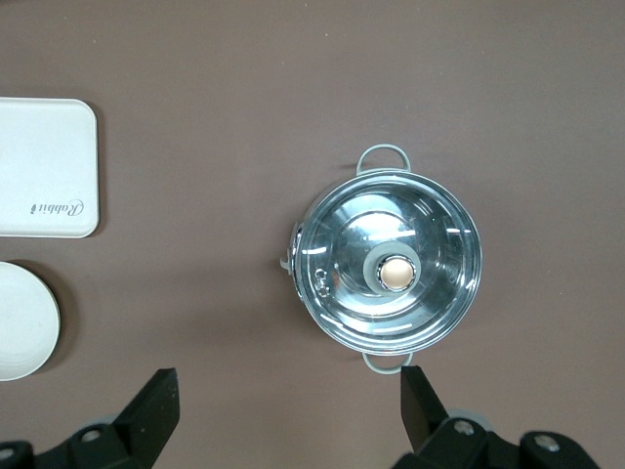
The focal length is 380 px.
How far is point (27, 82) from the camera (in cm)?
60.1
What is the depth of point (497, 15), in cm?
59.0
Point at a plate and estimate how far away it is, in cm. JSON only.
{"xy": [29, 308], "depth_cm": 62.2}
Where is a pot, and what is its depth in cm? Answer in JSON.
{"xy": [383, 263], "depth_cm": 44.0}
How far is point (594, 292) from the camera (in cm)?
62.8
